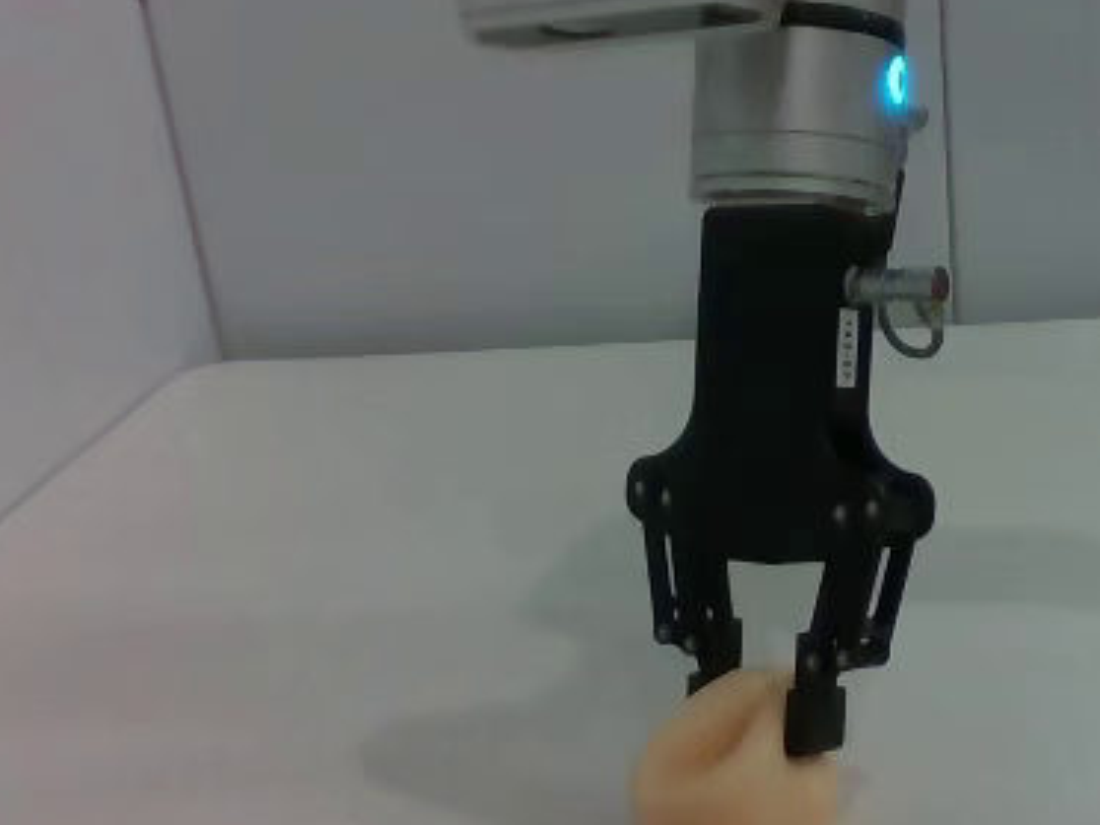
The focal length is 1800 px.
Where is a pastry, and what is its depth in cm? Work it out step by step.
Location: (731, 788)
Endpoints: (634, 774), (838, 774)
Size in the image = 838 - 634 = 204 px
Actual size: about 5.6 cm
Depth = focal length * actual size / size in the image = 1800 * 5.6 / 204 = 49.4 cm
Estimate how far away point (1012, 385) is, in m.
0.813
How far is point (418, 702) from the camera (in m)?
0.582
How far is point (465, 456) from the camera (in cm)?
77.8
